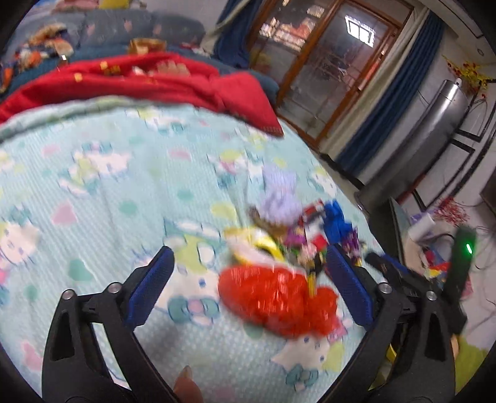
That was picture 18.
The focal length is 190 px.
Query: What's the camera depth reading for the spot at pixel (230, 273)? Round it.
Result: approximately 13 centimeters
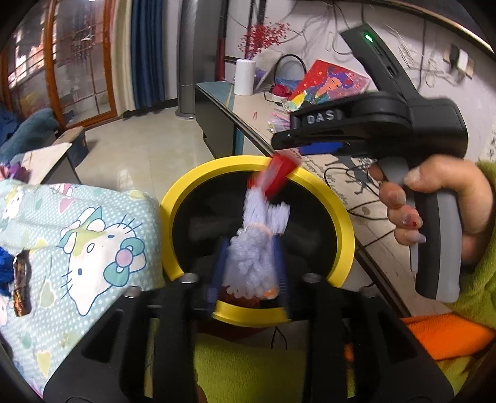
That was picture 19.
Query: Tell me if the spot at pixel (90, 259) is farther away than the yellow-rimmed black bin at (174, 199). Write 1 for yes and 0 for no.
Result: 0
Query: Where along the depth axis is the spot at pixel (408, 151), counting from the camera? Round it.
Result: approximately 9 centimeters
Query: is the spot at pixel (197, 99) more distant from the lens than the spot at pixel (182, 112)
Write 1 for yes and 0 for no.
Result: 0
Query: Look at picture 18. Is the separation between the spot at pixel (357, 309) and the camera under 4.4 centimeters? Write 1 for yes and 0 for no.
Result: 0
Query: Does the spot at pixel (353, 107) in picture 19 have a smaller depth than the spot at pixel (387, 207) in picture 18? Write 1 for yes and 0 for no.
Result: 1
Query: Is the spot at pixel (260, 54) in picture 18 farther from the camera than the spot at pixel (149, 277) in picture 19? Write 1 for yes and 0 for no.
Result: 1
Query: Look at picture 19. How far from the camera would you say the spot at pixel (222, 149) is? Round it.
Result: approximately 93 centimeters
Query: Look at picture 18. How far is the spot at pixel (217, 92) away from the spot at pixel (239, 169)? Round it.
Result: approximately 24 centimeters
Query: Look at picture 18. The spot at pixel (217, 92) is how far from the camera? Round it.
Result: approximately 40 centimeters
